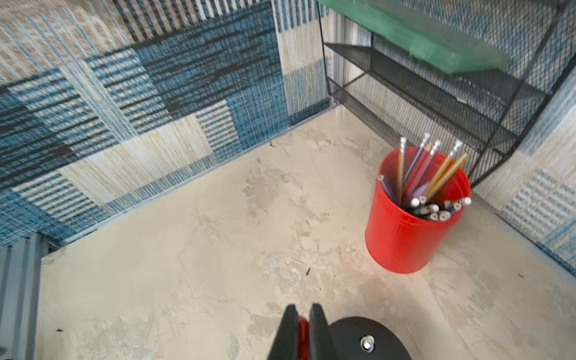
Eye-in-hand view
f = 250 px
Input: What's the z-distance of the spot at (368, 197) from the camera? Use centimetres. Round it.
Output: approx. 47 centimetres
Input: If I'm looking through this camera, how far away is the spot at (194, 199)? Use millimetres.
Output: approx. 521 millimetres
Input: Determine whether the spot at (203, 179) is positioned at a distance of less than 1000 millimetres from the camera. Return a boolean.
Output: true
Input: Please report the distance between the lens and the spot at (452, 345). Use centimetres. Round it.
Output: approx. 32 centimetres
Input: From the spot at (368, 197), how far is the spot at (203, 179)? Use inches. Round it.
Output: approx. 13 inches
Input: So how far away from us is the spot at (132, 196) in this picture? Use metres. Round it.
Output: approx. 0.58 metres
